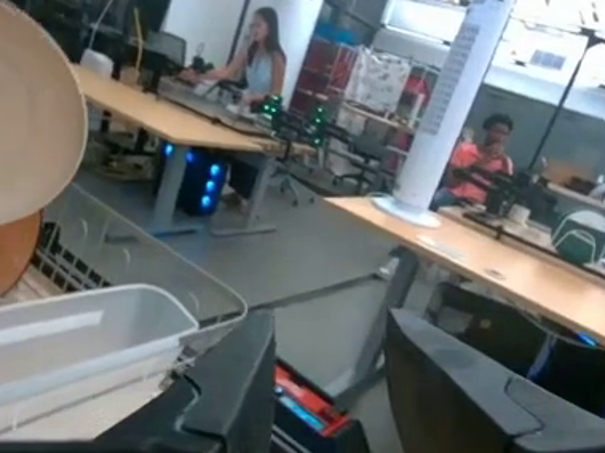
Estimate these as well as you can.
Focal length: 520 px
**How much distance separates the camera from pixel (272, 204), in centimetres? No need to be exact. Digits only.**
463

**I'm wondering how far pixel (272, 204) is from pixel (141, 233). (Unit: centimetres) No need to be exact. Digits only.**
408

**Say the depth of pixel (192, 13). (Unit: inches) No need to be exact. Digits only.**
167

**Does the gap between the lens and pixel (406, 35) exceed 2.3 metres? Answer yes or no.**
Yes.

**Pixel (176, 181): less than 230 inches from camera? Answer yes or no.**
Yes.

